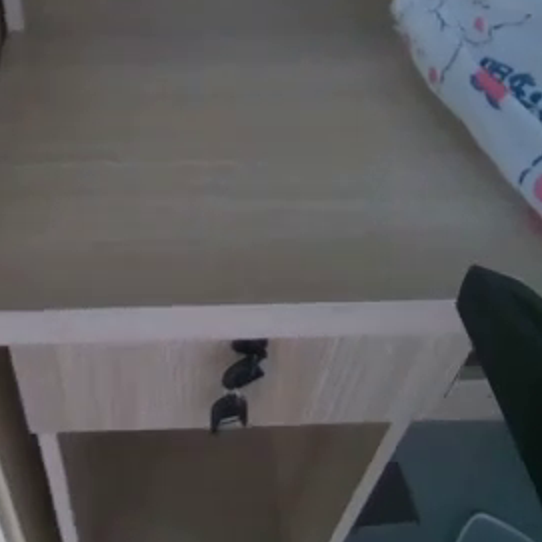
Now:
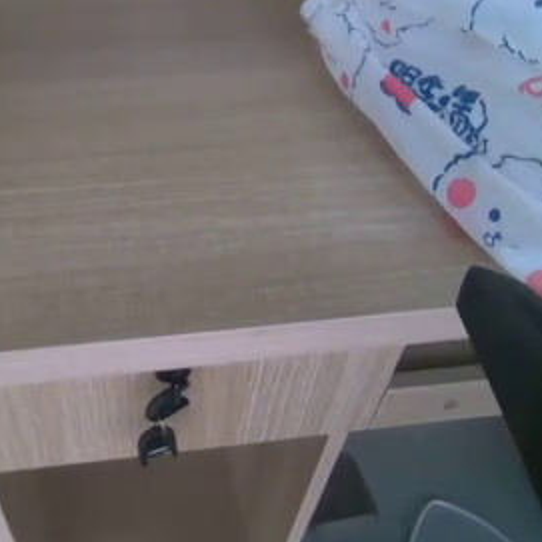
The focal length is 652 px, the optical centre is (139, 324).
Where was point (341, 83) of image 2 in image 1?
[428, 78]
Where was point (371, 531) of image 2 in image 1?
[412, 537]
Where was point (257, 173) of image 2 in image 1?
[340, 160]
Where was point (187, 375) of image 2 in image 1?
[264, 345]
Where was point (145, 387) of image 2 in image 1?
[221, 356]
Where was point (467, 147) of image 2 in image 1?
out of view
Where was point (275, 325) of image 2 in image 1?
[355, 302]
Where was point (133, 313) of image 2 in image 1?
[219, 282]
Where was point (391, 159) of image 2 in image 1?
[474, 154]
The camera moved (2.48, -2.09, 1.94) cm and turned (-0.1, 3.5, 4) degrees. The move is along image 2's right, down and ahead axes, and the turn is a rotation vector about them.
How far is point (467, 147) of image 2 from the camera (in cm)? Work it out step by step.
Same point in image 1: out of view, so can't triangulate
Depth by eye ≈ 37.0 cm
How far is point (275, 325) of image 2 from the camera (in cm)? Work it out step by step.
Same point in image 1: (355, 302)
Lens distortion: small
Without the rotation = (355, 302) rotated by (0.1, -3.5, -4) degrees = (310, 288)
Parallax in y = 288 - 325 = -37 px
Pixels from centre = 288 - 324 = -36 px
Depth = (focal length · move down - pixels from centre · move ahead) / parallax = (652 · (-2.09) - (-36) · 1.94) / (-37) = (-1362.68 - (-69.84)) / (-37) = -1292.84 / (-37) = 34.9 cm
